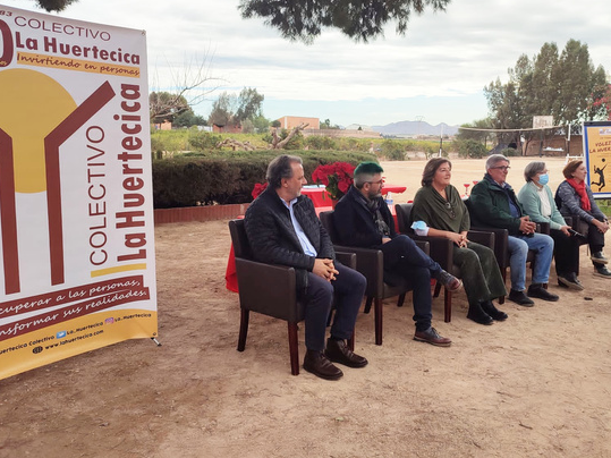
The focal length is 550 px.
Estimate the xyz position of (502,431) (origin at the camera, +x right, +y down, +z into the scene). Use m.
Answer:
(0.95, 0.97, 2.60)

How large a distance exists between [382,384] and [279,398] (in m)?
0.60

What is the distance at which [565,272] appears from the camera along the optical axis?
521 cm

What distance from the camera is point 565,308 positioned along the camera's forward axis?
4.56 metres

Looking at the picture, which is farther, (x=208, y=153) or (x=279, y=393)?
(x=208, y=153)

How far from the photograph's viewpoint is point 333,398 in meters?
2.95

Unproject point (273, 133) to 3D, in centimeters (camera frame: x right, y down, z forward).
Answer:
(-114, -347, 1980)

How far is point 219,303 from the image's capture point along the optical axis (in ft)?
15.6

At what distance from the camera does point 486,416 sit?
2.74 meters

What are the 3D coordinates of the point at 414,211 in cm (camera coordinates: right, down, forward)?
(88, -14, 439)

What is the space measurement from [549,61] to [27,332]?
43965 millimetres

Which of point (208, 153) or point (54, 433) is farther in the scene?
point (208, 153)

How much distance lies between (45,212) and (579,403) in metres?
3.08

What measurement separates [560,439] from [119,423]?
2104mm

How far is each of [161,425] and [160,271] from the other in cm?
333

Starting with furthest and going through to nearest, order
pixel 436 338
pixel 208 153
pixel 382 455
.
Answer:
pixel 208 153
pixel 436 338
pixel 382 455

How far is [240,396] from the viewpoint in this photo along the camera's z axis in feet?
9.78

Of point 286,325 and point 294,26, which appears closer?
point 286,325

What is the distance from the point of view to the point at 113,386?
3127 mm

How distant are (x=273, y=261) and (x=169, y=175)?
6.26 metres

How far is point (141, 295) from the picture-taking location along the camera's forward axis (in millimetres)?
3654

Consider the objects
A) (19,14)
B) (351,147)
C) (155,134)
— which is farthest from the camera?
(351,147)

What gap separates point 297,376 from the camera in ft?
10.6
